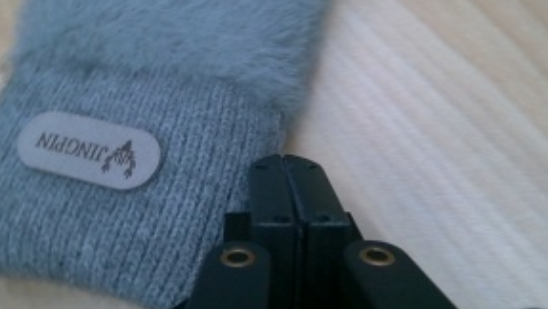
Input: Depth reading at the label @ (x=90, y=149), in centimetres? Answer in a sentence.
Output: The distance from the camera to the label @ (x=90, y=149) is 10.2 centimetres.
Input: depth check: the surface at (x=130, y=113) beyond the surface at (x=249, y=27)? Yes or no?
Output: no
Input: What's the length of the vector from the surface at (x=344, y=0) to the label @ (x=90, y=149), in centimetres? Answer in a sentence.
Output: Going straight from the surface at (x=344, y=0) to the label @ (x=90, y=149) covers 10.2 centimetres.
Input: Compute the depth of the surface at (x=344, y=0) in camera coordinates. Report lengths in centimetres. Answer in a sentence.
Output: The camera is separated from the surface at (x=344, y=0) by 15.1 centimetres.
